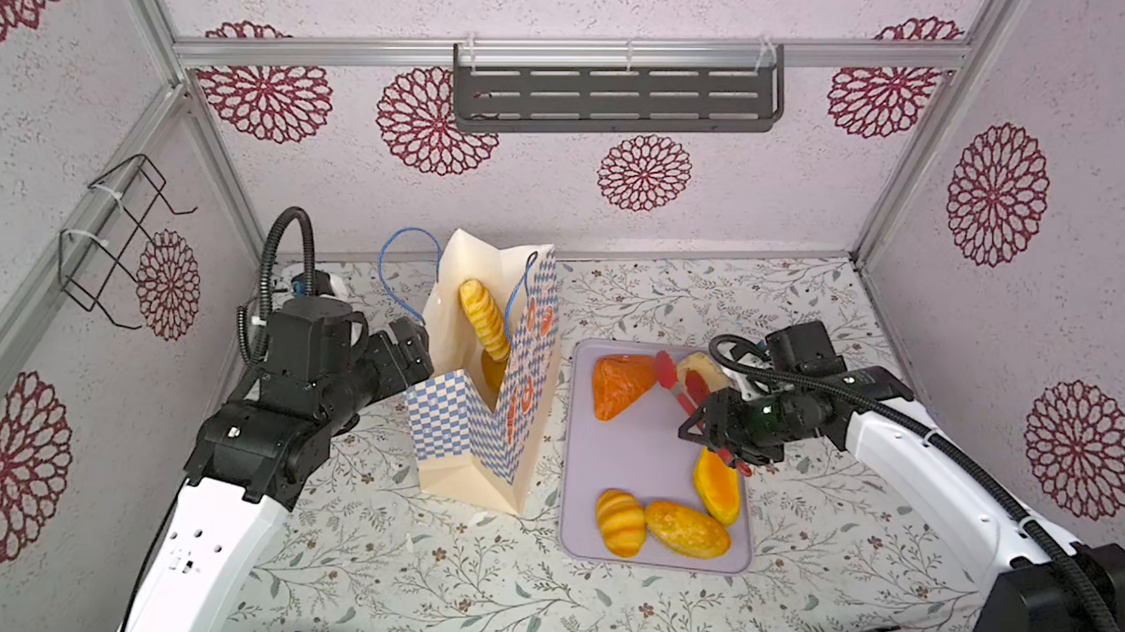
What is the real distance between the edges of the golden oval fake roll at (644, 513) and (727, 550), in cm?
11.7
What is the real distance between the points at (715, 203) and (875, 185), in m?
0.288
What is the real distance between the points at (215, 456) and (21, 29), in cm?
57.6
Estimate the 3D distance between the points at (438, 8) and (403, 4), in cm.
5.0
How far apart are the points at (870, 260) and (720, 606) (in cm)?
78.0
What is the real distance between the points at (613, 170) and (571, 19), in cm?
29.1
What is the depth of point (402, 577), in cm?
85.2
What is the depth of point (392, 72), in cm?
99.5
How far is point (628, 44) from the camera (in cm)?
94.2
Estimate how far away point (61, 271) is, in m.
0.703
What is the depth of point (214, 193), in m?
1.112
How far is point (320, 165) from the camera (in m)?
1.122
